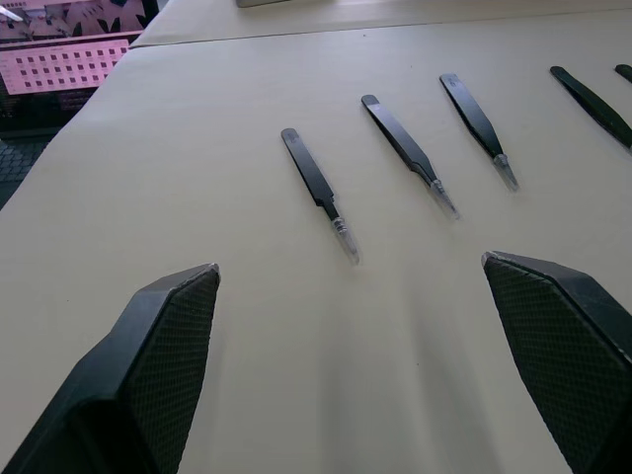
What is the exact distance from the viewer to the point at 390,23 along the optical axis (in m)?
0.339

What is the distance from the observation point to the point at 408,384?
123mm

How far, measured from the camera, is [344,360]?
12.9cm

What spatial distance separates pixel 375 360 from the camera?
0.423 feet

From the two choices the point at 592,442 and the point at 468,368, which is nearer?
the point at 592,442

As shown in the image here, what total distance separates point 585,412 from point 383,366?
0.068 m

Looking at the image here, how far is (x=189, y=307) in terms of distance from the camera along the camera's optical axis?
3.17 inches

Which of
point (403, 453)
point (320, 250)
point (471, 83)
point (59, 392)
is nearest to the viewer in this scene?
point (59, 392)

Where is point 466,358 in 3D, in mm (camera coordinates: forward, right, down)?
(127, 49, 41)

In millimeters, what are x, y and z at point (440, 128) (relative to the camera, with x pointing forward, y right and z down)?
(218, 70, -60)

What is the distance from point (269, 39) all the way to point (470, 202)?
24.9cm

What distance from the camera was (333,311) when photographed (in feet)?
0.467

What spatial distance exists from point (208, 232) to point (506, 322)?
127 mm

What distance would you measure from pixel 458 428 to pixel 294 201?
115mm

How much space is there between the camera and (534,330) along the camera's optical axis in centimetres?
7.8

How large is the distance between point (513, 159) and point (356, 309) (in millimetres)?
119

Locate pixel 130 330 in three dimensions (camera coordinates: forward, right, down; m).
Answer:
(0.065, -0.031, 0.016)

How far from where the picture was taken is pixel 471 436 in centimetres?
11.0

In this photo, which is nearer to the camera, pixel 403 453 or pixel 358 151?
pixel 403 453

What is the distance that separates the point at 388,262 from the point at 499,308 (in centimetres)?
6.4

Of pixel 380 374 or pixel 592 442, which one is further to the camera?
pixel 380 374

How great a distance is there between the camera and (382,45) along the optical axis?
30.5 centimetres

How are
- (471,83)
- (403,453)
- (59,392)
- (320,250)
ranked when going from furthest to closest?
1. (471,83)
2. (320,250)
3. (403,453)
4. (59,392)
